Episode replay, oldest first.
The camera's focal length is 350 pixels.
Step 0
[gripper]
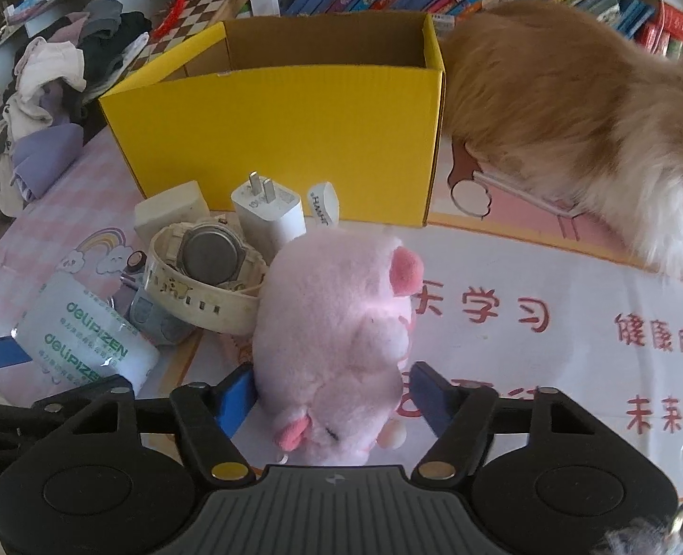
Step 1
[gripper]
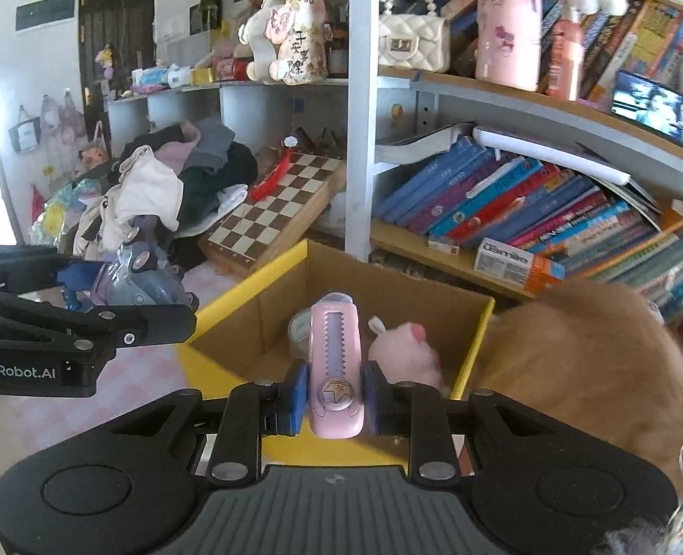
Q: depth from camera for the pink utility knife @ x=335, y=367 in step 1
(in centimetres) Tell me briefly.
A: 13.9 centimetres, roughly.
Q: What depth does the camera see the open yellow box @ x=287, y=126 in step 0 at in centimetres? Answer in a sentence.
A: The depth is 19.9 centimetres.
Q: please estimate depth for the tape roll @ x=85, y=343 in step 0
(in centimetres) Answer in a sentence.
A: The tape roll @ x=85, y=343 in step 0 sits about 12.7 centimetres away.
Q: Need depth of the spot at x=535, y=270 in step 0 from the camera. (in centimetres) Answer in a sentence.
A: I'd estimate 22.2 centimetres.
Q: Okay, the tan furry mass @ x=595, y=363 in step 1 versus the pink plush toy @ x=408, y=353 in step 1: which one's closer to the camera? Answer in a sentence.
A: The closer one is the tan furry mass.
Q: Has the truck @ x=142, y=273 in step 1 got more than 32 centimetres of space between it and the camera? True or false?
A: false
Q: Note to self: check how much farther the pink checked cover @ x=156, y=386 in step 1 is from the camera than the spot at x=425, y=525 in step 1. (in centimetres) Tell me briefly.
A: Estimated 32.8 centimetres.
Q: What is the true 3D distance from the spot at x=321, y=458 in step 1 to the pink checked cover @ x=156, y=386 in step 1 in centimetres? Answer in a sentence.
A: My estimate is 24.6 centimetres.
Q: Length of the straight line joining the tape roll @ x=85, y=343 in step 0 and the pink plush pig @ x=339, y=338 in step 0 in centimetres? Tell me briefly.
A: Around 11.5 centimetres.
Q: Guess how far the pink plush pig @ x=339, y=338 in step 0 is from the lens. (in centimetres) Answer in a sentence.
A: The camera is 13.0 centimetres from the pink plush pig @ x=339, y=338 in step 0.
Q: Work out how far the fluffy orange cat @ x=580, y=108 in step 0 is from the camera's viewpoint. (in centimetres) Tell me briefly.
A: 22.8 centimetres from the camera.
